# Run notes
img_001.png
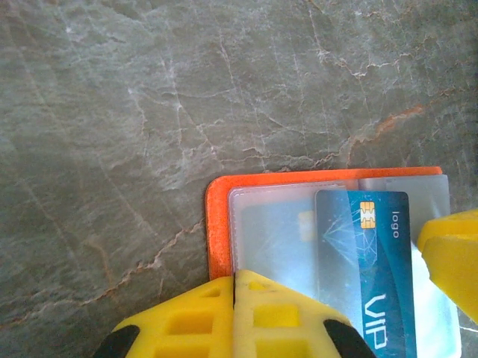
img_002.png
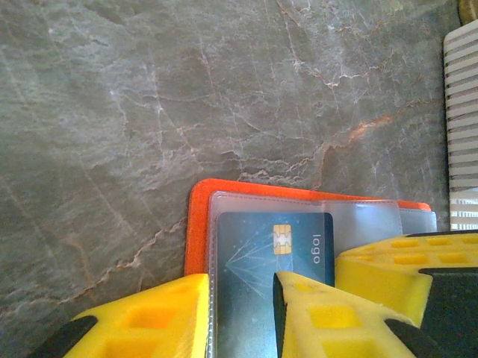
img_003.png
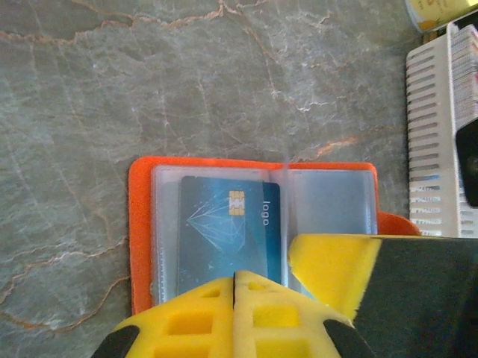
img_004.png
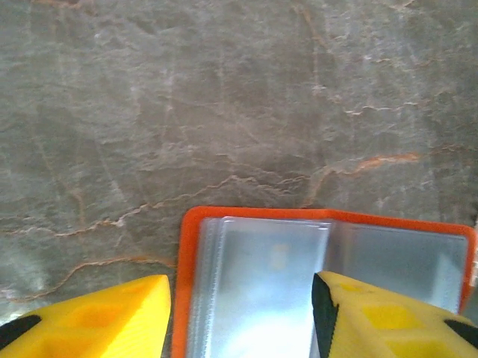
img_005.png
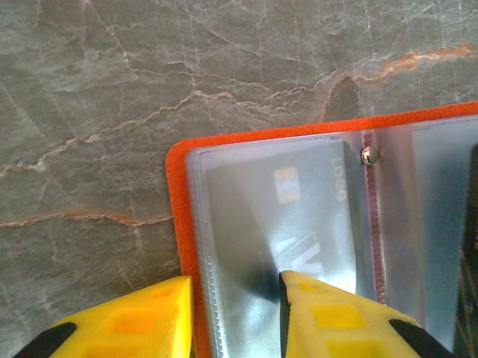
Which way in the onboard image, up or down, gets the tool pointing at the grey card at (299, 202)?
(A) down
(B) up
B
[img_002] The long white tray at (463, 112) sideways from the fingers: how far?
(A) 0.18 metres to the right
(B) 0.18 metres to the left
A
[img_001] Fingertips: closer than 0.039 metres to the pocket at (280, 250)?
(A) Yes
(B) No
A
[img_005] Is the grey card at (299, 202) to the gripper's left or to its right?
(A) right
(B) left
A
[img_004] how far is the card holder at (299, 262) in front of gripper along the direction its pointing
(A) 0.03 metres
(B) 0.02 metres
A
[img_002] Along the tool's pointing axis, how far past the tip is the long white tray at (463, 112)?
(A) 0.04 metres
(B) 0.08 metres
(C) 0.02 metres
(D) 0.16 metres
D
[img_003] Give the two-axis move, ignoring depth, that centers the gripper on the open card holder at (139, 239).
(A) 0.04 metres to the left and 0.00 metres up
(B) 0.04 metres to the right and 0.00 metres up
A
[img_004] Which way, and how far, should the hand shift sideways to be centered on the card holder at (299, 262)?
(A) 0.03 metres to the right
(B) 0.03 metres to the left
A
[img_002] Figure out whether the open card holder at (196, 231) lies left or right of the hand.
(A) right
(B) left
B
